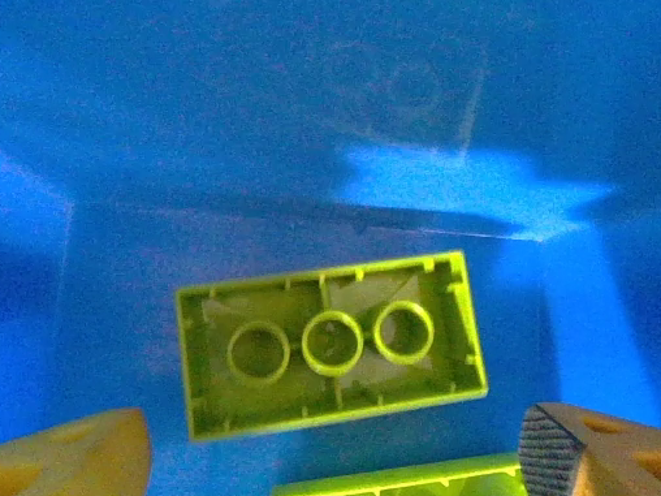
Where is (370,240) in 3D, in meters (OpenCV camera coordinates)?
(0.011, -0.002, 0.138)

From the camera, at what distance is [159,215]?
0.132 metres

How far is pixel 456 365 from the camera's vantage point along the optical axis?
4.96 inches

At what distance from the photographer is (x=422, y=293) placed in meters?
0.127

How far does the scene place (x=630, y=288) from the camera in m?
0.115

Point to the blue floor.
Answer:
(309,98)

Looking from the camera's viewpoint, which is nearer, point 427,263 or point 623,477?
point 623,477

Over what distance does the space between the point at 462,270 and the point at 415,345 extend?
2.1cm

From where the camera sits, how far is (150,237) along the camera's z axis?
131mm

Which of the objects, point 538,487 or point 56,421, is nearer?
point 538,487

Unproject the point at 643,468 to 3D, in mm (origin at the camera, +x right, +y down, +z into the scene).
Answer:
(43, 30, 70)

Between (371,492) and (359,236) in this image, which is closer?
(371,492)

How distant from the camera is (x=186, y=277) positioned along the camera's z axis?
0.131 m

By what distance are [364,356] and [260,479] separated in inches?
1.59

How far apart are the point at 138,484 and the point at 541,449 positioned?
0.070 metres

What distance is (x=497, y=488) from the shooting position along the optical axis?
0.412 feet

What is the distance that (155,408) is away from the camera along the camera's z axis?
0.126 meters
